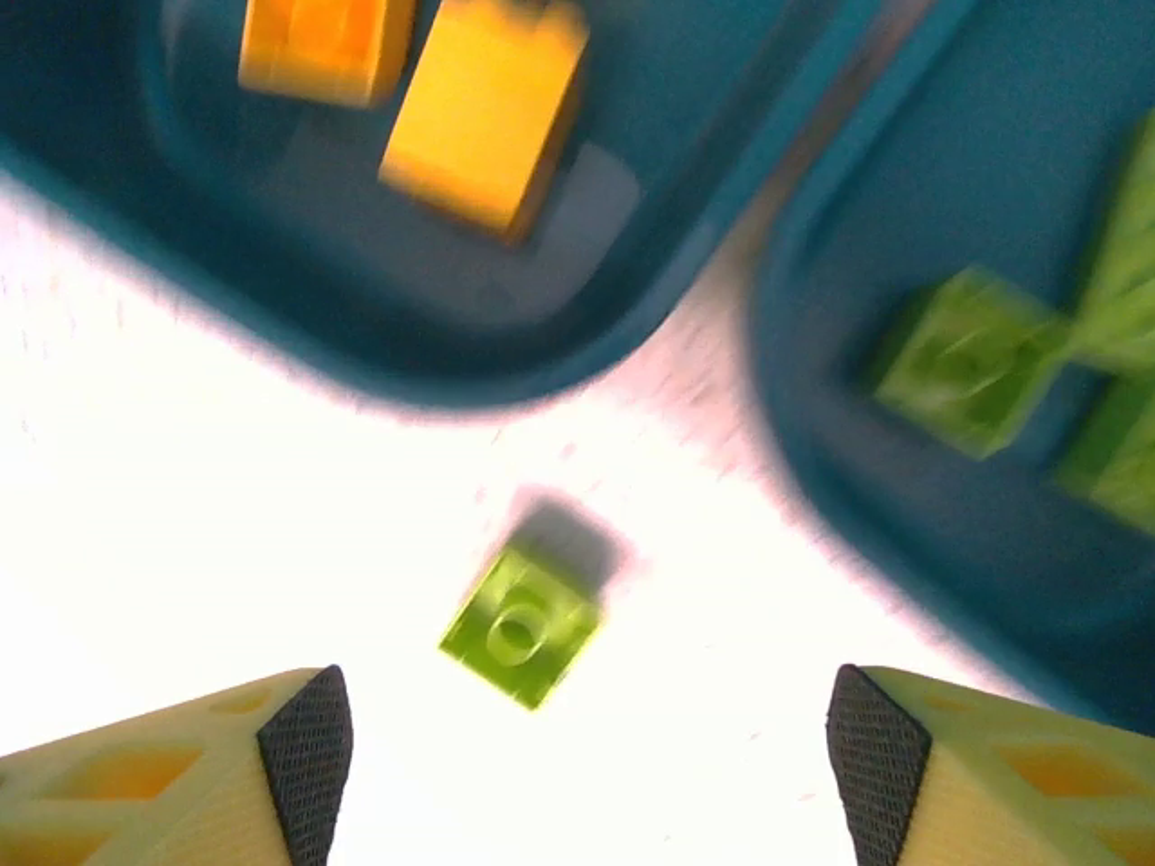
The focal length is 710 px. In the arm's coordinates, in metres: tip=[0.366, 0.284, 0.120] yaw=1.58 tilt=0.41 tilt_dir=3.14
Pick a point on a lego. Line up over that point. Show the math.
Lego: at (520, 628)
Going straight down, the gripper lands at: (586, 546)
Offset right in the image ≈ -0.017 m
Offset up in the image ≈ -0.018 m
Image right, in the arm's axes = (cos(yaw), sin(yaw)) = (cos(1.58), sin(1.58)) = (-0.009, 1.000)
Image up, in the arm's axes = (-sin(yaw), cos(yaw)) = (-1.000, -0.009)
Move = offset right × image right + offset up × image up = -0.017 × (-0.009, 1.000) + (-0.018) × (-1.000, -0.009) = (0.018, -0.017) m
Goal = tip + move = (0.366, 0.284) + (0.018, -0.017) = (0.384, 0.267) m
Distance to move = √(0.018² + (-0.017)²) = 0.025 m
Lined up already (within 0.02 m)? 0.025 ≥ 0.02, so no
